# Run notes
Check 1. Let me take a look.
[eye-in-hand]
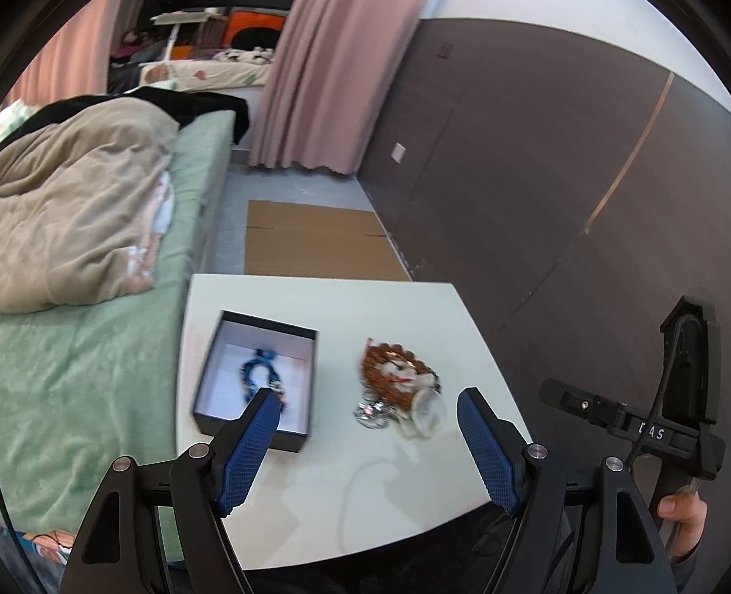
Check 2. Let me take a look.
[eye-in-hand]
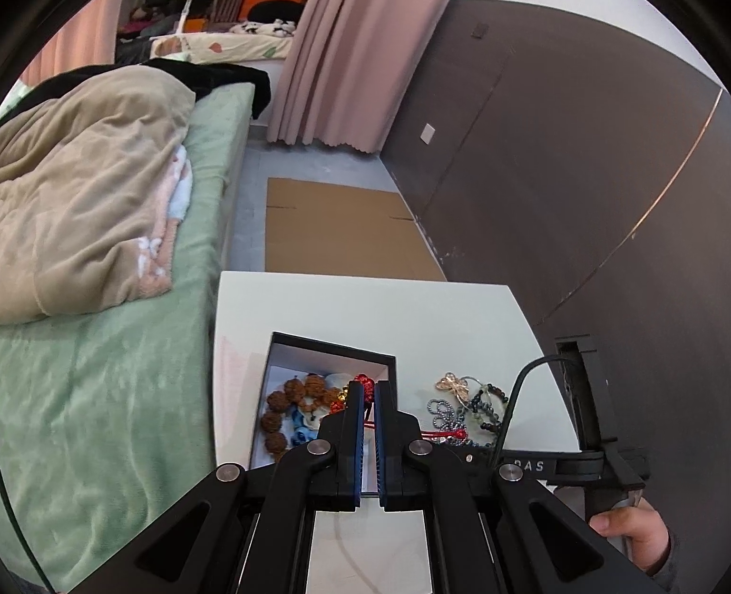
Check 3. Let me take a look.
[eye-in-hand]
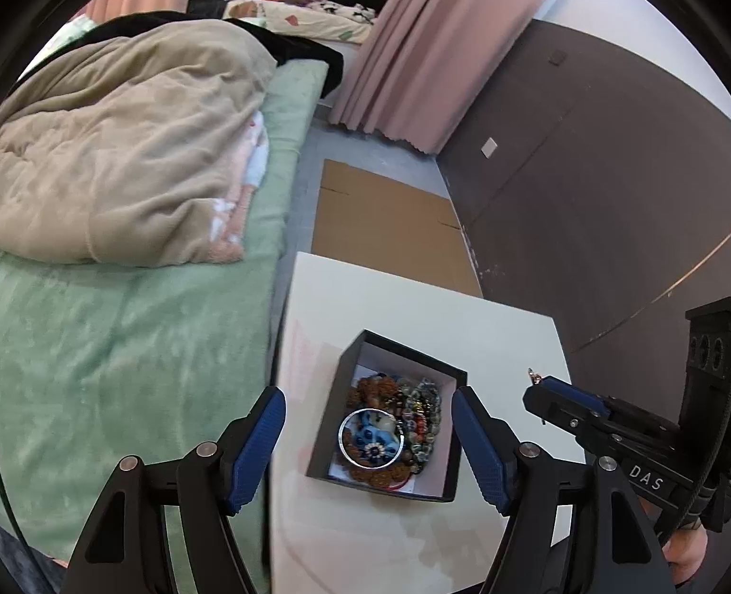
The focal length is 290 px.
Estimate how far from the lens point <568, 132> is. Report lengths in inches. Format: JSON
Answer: {"answer_in": 29.7}
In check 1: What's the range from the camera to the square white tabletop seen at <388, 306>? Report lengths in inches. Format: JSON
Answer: {"answer_in": 17.6}
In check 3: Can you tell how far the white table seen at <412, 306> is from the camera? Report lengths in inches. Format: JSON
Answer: {"answer_in": 13.4}
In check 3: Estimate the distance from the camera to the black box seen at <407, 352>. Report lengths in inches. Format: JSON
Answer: {"answer_in": 9.3}
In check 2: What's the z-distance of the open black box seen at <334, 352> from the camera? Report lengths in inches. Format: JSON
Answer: {"answer_in": 9.3}
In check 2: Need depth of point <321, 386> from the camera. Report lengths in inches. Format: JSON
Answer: {"answer_in": 9.2}
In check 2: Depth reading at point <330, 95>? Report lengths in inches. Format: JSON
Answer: {"answer_in": 50.3}
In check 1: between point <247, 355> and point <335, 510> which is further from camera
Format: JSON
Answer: {"answer": "point <247, 355>"}
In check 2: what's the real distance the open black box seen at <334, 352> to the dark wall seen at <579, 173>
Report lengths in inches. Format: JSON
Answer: {"answer_in": 31.7}
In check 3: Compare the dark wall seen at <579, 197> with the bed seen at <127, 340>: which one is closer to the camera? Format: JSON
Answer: {"answer": "bed"}
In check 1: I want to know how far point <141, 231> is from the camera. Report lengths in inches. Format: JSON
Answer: {"answer_in": 13.9}
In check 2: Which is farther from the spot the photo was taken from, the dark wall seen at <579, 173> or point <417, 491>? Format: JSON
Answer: {"answer": "dark wall seen at <579, 173>"}
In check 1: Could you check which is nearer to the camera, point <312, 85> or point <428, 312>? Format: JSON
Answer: {"answer": "point <428, 312>"}
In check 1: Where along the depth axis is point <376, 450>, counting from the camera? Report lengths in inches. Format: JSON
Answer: {"answer_in": 11.2}
